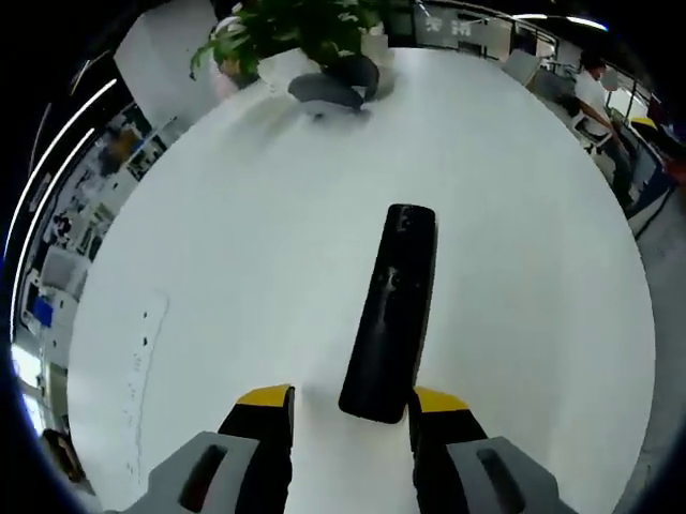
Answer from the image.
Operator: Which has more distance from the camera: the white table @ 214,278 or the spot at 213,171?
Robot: It's the spot at 213,171.
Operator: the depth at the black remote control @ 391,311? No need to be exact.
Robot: The black remote control @ 391,311 sits about 13 cm away.
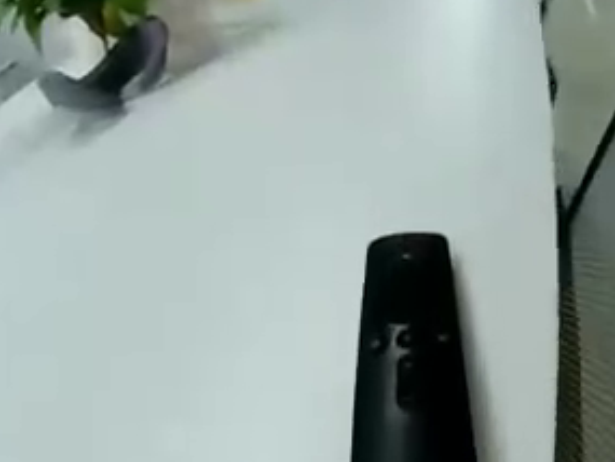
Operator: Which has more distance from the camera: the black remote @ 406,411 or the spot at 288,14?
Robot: It's the spot at 288,14.
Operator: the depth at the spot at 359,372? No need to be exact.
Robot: The spot at 359,372 sits about 15 cm away.
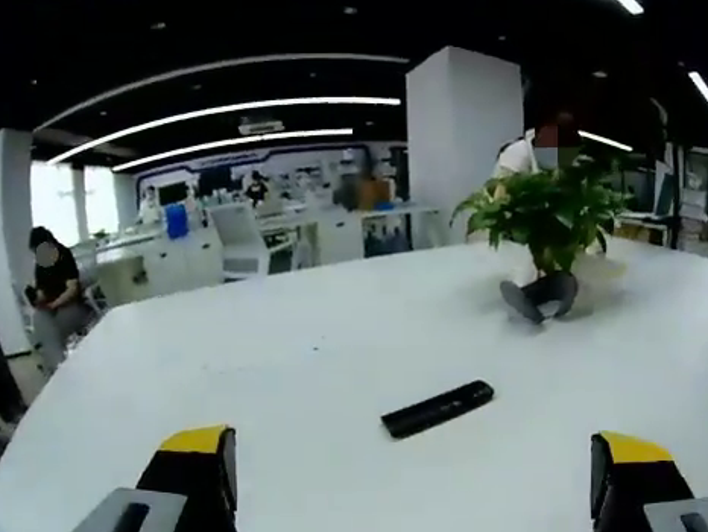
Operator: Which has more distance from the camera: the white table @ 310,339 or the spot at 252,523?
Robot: It's the white table @ 310,339.
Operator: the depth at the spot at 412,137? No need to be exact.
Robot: The spot at 412,137 sits about 373 cm away.
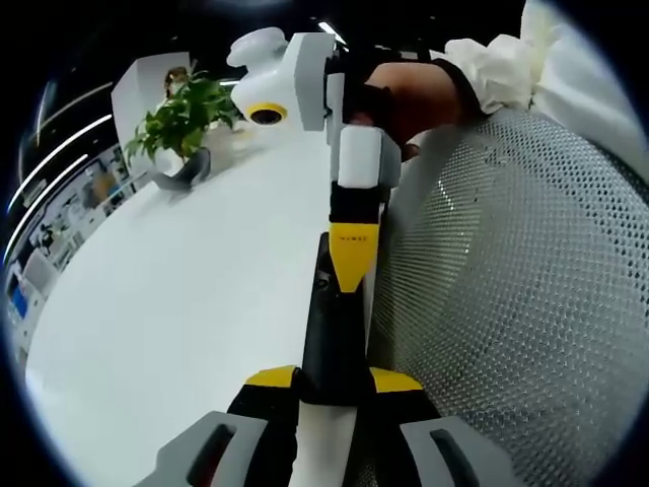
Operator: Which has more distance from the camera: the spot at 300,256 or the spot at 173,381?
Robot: It's the spot at 300,256.
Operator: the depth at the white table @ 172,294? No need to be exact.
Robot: The white table @ 172,294 sits about 18 cm away.
